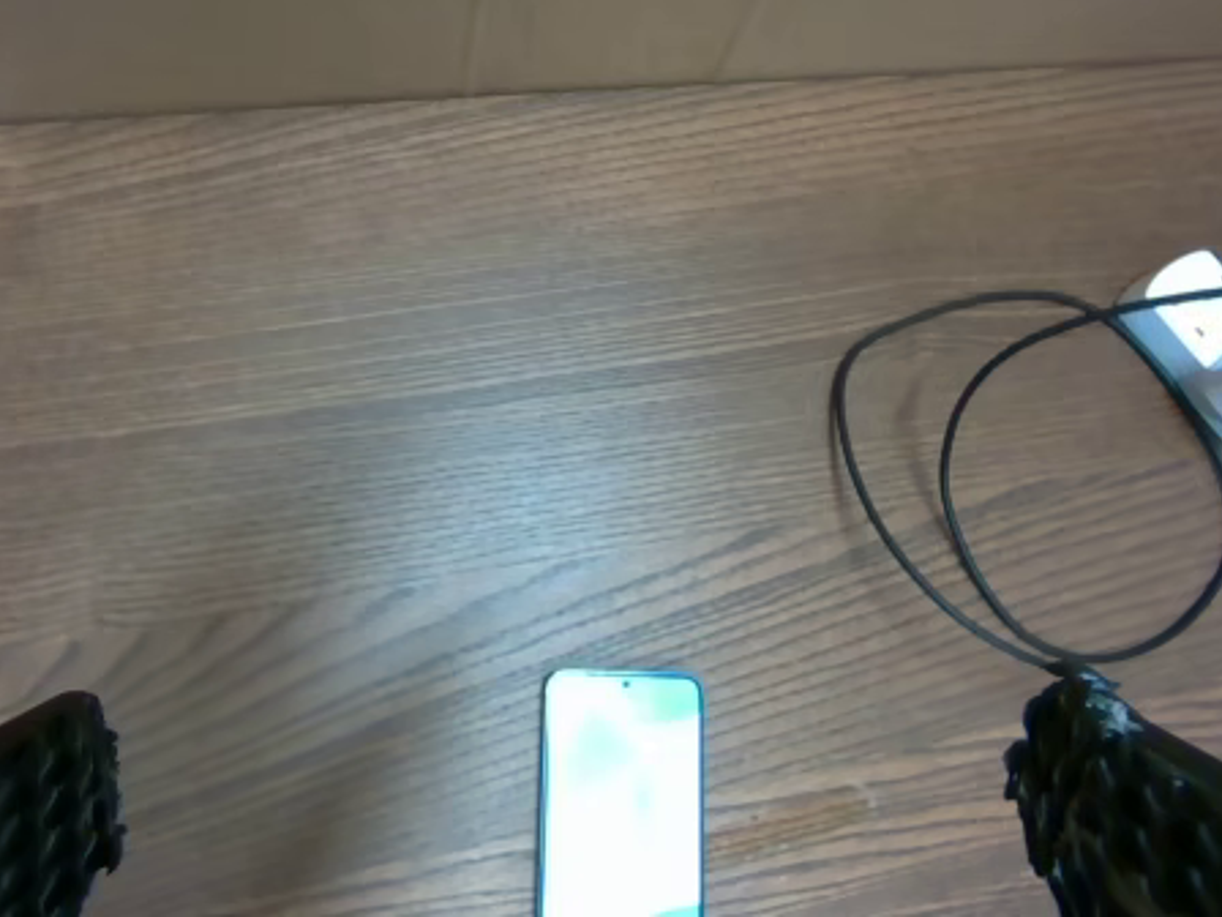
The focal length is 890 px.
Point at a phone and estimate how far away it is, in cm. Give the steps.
Location: (623, 738)
Opposite edges: (541, 792), (699, 792)
Size in pixels = 699 − 541 = 158 px
Physical size ≈ 7.4 cm
Depth = focal length × physical size / size in pixels = 890 × 7.4 / 158 = 41.7 cm
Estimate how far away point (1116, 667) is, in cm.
47.2
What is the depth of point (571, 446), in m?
0.45
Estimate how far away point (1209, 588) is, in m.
0.49
